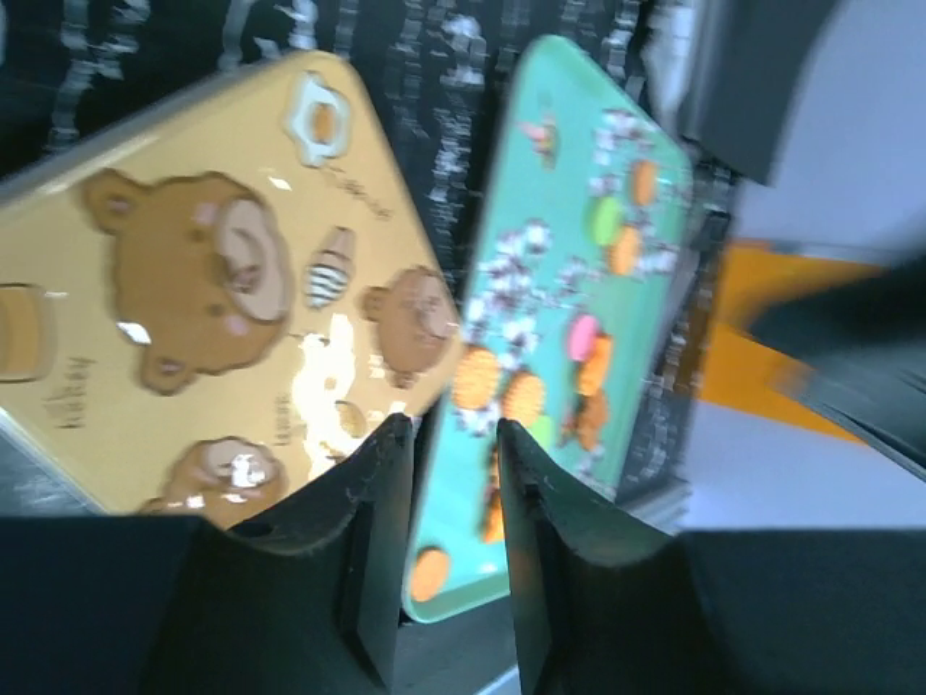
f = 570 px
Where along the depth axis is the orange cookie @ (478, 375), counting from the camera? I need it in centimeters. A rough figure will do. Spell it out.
forty-two centimetres
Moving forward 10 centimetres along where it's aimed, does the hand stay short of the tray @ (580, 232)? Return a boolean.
true
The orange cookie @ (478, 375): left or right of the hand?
right
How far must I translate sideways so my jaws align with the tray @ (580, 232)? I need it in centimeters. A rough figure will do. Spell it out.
ten centimetres to the right
